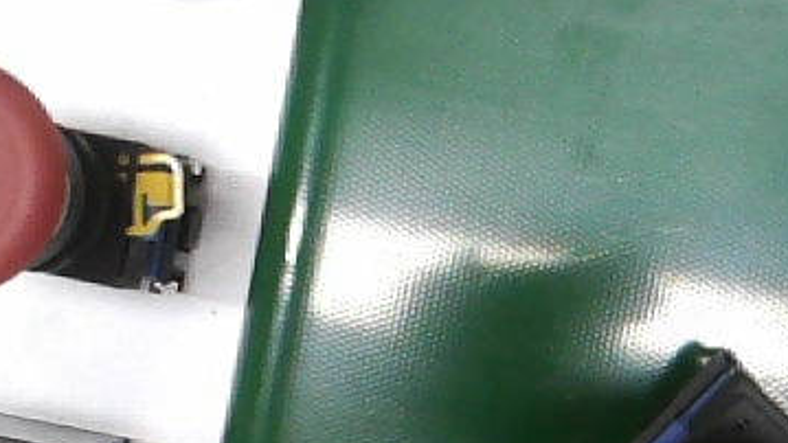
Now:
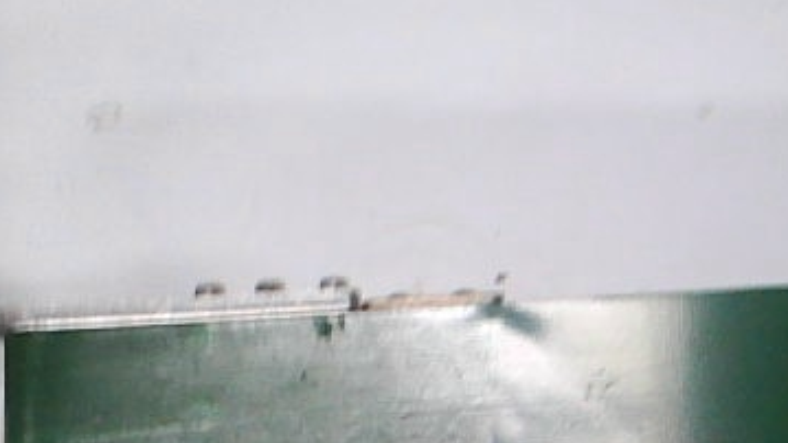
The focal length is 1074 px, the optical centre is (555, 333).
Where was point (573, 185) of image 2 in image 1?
out of view
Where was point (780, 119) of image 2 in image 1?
out of view
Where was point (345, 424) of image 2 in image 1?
[735, 141]
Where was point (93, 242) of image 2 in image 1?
out of view
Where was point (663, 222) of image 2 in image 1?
out of view
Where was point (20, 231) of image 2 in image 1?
out of view
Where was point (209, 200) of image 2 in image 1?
out of view
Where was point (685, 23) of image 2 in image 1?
out of view
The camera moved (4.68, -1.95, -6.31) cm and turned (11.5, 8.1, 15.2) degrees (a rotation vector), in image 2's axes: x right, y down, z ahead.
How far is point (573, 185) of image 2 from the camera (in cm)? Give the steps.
In image 1: out of view, so can't triangulate
Depth by eye ≈ 32.6 cm
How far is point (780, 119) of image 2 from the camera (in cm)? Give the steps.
In image 1: out of view, so can't triangulate
Depth by eye ≈ 33.8 cm
